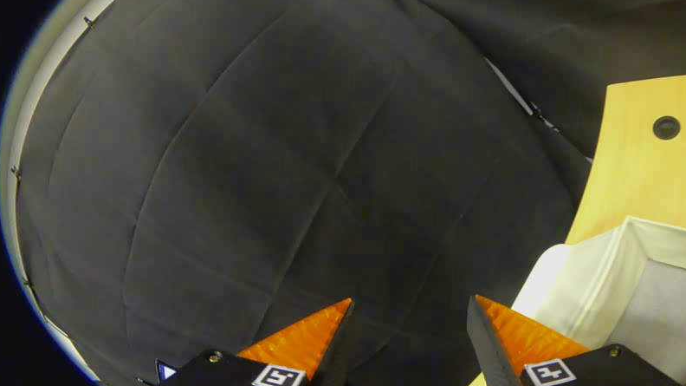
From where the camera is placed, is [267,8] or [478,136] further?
[478,136]

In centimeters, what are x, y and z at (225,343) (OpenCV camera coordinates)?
(-34.6, 44.9, 61.5)

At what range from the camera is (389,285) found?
0.719 meters

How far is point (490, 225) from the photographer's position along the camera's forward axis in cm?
75.2

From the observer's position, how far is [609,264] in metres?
0.157

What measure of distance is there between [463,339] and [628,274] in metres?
0.791

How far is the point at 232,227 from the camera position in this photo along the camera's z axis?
616mm

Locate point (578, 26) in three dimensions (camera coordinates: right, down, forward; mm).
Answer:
(466, -422, 343)

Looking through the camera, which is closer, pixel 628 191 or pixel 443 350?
pixel 628 191

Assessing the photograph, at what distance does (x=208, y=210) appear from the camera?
60.2 centimetres

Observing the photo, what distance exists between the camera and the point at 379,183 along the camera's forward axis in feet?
2.249

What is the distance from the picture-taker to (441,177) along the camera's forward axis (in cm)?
71.0

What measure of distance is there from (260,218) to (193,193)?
0.174 metres

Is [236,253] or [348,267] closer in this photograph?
[236,253]

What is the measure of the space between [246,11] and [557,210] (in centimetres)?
121.8

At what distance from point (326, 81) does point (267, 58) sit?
168 millimetres

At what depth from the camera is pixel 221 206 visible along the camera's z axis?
0.609 meters
